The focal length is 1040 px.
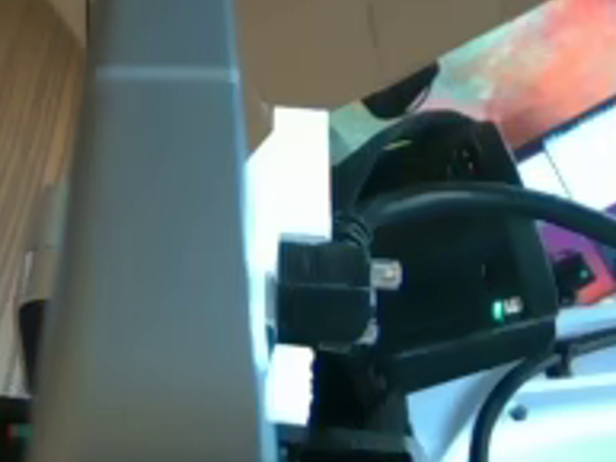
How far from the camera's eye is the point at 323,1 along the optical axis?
885 mm

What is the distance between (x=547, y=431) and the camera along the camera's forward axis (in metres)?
0.34

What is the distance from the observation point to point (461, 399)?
0.33 metres

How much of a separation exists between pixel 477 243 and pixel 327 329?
0.10 m

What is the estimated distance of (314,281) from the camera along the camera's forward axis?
0.586 ft

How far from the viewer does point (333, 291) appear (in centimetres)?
18.0

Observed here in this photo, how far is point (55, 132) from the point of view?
0.77 meters

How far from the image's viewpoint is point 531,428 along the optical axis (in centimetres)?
34.0

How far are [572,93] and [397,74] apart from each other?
1813 millimetres

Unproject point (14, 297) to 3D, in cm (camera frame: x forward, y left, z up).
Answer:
(62.6, 18.1, -4.2)

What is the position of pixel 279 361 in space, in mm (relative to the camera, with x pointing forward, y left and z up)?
(195, 6, -24)

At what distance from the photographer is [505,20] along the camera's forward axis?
2.982 feet

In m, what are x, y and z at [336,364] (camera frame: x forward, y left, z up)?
(0.298, -0.007, -0.037)

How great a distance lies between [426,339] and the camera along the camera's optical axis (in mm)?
282
